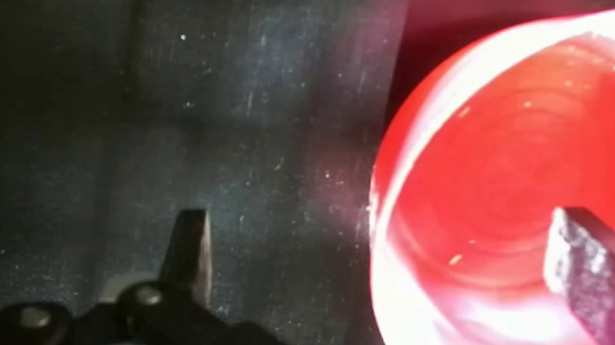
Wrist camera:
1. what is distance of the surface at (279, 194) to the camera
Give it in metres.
0.201m
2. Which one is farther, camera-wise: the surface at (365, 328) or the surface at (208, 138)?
the surface at (365, 328)
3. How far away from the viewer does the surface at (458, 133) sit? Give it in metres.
0.199m
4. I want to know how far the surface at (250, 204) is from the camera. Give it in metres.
0.201m
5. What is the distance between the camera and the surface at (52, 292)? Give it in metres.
0.203m
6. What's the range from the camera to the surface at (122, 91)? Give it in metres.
0.182m
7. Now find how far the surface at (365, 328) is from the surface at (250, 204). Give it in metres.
0.063m
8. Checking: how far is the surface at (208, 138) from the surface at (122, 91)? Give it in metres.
0.029m
